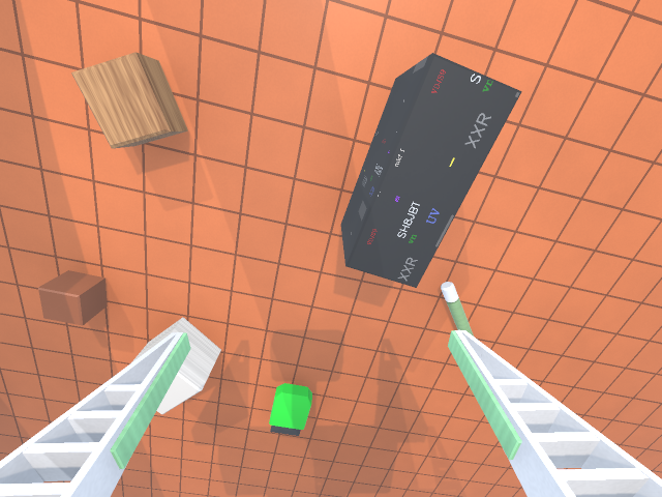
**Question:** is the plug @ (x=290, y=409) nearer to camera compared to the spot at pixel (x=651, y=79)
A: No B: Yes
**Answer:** A: No

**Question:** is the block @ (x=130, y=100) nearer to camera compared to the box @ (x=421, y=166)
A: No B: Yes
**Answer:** A: No

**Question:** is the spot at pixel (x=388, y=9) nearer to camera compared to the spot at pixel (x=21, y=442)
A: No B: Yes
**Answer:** B: Yes

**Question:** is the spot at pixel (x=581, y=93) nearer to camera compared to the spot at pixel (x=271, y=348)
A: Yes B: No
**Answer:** A: Yes

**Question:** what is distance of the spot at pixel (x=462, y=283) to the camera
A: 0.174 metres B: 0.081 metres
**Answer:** A: 0.174 metres

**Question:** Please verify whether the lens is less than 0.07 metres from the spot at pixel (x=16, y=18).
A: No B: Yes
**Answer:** A: No

